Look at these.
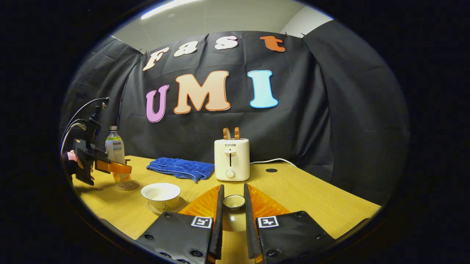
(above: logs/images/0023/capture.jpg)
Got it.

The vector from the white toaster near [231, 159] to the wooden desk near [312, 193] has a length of 30.2 centimeters.
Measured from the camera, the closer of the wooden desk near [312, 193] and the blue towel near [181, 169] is the wooden desk.
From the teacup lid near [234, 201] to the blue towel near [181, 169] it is 43.1 centimeters.
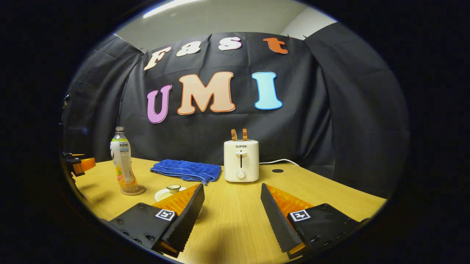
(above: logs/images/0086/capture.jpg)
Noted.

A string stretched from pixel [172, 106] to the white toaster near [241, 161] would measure 70.2 centimeters.
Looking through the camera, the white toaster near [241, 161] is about 40.3 centimeters away.
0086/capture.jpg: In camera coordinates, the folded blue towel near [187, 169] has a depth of 47.3 centimeters.
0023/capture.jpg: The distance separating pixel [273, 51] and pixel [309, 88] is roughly 45.9 centimeters.
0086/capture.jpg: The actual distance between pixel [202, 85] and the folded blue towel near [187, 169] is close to 62.7 centimeters.
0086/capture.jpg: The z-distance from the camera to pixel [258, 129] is 70.5 centimeters.
